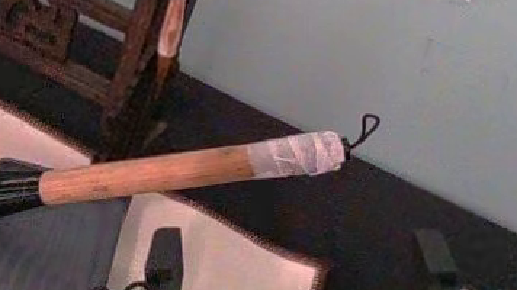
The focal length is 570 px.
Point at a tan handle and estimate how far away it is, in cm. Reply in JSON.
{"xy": [308, 152], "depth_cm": 20.5}
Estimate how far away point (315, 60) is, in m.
0.466
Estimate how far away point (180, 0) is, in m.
0.281
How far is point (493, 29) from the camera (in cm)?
41.9
